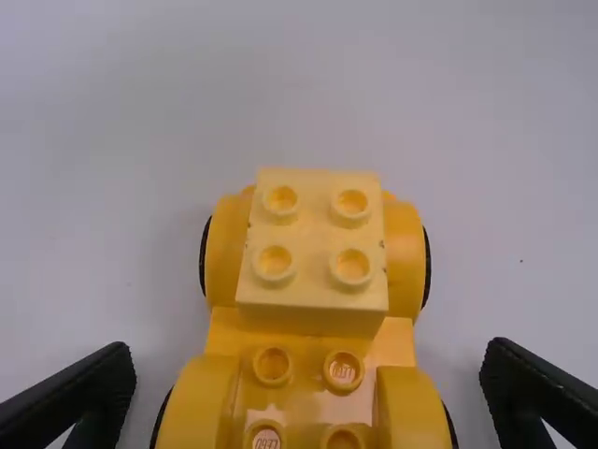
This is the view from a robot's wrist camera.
Is the surface at column 300, row 236 more than 4 centimeters from where the picture was taken? Yes
How far would I have to move to get from the surface at column 258, row 386 to the surface at column 461, row 106 in a straight line? Measure in centimetres. Reply in plain English. Best guess: 15.3 centimeters.
Estimate how far the surface at column 219, row 303 lies from the surface at column 135, row 118 in the physical scene. Measure in centimetres. Reply in plain English. About 11.3 centimeters.
the surface at column 258, row 386 or the surface at column 461, row 106 nearer to camera
Reply in plain English. That's the surface at column 258, row 386.
